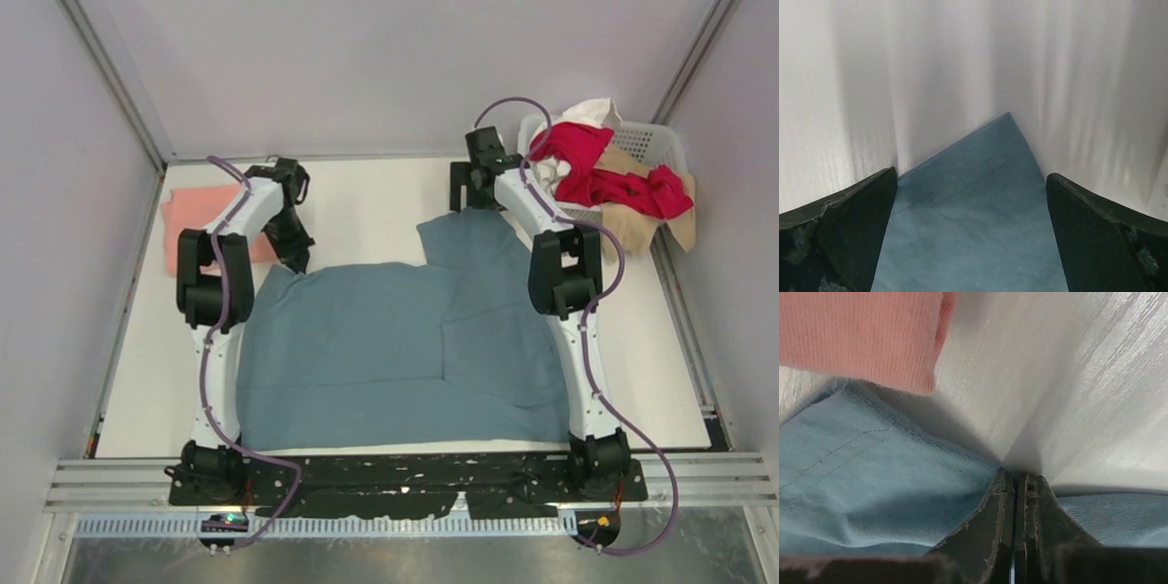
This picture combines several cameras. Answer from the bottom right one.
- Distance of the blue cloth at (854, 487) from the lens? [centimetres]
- 15.5 cm
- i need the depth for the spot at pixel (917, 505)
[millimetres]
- 158 mm
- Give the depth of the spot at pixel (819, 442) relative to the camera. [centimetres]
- 14.3 cm
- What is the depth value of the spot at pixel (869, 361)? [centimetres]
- 8.9 cm
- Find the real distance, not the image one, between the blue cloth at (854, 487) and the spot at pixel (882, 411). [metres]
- 0.038 m
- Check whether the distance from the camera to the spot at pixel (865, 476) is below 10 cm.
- no
